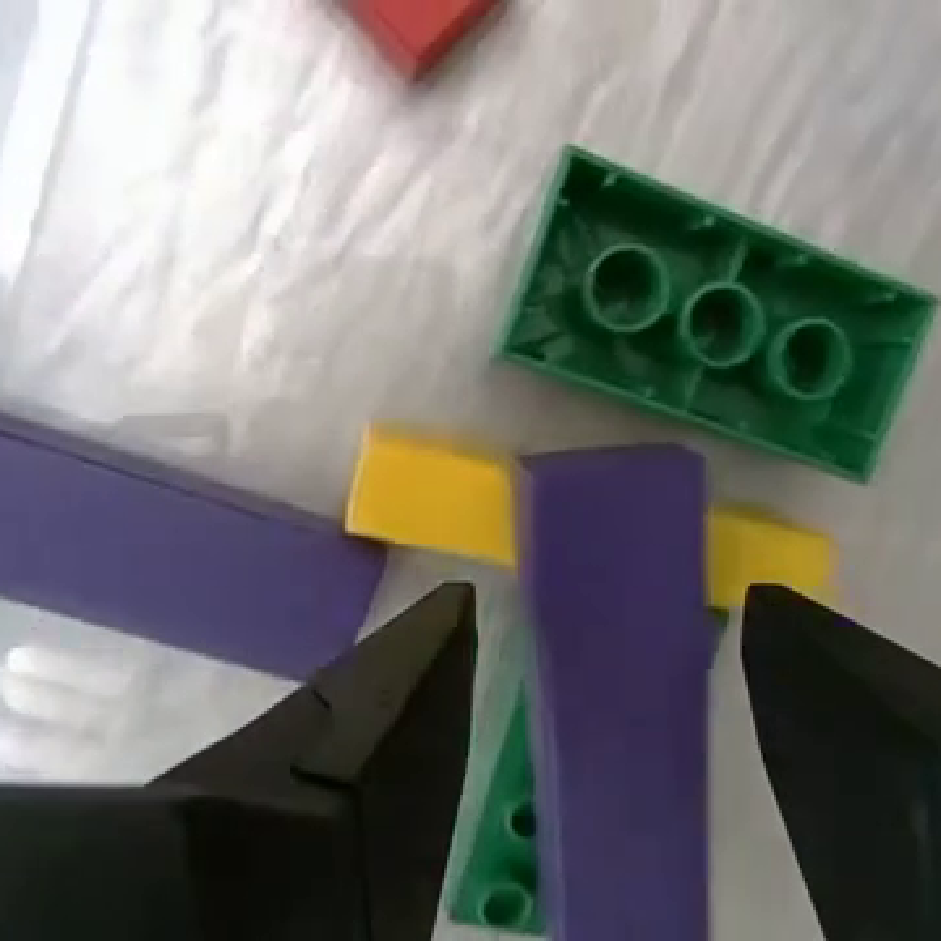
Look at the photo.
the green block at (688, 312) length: 6.4 cm.
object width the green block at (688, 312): 3.0 cm.
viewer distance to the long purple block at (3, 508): 12.0 cm.
